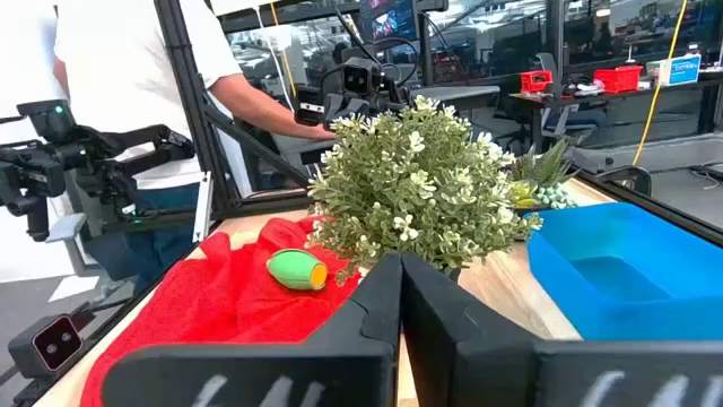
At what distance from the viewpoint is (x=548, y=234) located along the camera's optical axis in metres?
0.444

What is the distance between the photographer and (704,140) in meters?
3.246

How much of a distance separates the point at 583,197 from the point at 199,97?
0.707 meters

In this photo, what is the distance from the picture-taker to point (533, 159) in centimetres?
51.7

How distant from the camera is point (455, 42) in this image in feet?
10.540

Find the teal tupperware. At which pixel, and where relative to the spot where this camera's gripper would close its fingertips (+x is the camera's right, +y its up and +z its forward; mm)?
(621, 266), offset (273, -50, 299)

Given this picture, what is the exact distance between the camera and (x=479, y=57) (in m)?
3.208

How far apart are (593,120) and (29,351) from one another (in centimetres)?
390.0

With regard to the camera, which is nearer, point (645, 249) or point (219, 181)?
point (645, 249)

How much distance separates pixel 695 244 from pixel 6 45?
96.95 inches

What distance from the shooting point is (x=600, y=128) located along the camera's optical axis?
10.961 feet

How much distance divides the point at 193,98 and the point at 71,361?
0.483 m

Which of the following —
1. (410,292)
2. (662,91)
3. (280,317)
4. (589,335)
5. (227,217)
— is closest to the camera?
(410,292)

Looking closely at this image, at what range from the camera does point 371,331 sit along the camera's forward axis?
0.061 m

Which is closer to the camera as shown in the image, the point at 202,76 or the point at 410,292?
the point at 410,292

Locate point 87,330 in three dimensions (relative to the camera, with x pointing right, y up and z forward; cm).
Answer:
(-33.1, -14.8, 42.6)

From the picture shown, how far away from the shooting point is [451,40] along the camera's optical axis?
3.213m

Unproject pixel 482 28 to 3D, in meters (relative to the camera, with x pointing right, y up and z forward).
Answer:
(0.981, 1.515, 3.143)
